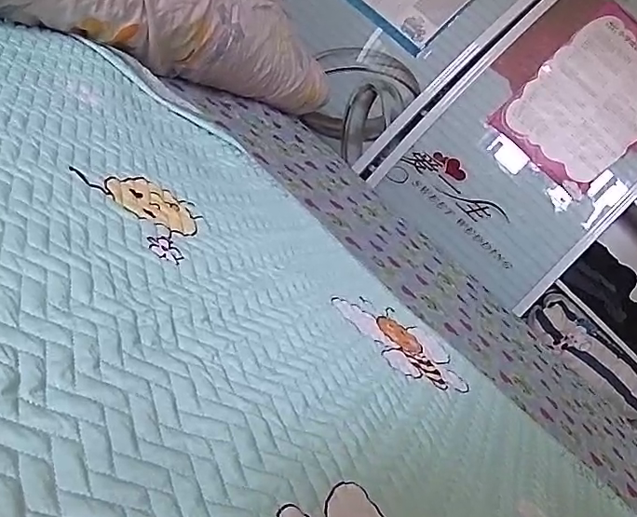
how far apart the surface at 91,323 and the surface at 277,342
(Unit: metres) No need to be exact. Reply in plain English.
The distance of the surface at 91,323 from the surface at 277,342 is about 0.2 m.
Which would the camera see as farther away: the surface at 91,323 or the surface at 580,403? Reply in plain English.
From the camera's viewpoint, the farther of the surface at 91,323 and the surface at 580,403 is the surface at 580,403.
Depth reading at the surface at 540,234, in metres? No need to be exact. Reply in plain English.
The camera sees the surface at 540,234 at a depth of 2.4 m.
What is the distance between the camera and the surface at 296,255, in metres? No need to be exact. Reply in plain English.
The estimated depth of the surface at 296,255 from the camera is 0.7 m.
